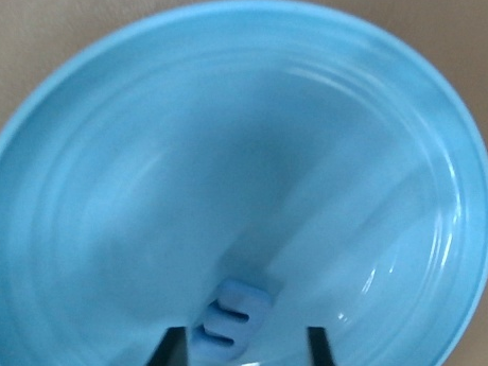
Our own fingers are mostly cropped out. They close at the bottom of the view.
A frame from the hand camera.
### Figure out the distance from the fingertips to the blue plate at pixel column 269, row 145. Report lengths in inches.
approx 3.2 in

